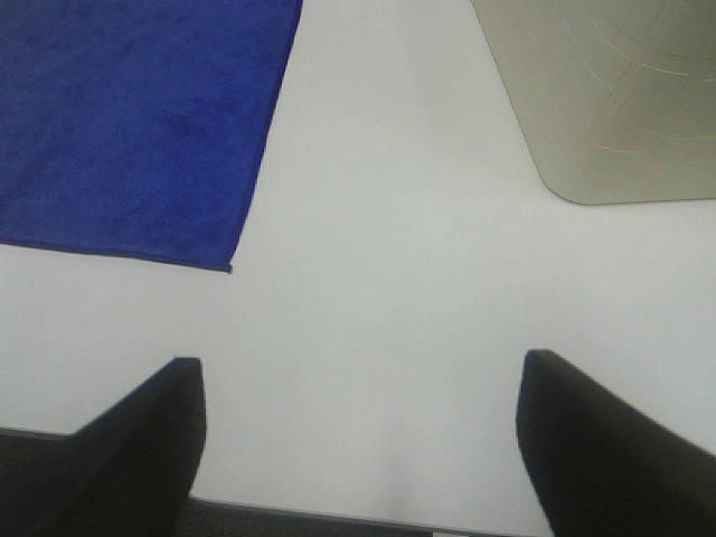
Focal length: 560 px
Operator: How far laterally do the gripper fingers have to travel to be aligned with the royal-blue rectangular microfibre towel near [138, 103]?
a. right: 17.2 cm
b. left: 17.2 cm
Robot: b
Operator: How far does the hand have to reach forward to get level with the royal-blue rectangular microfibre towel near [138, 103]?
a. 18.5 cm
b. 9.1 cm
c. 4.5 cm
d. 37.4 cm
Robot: d
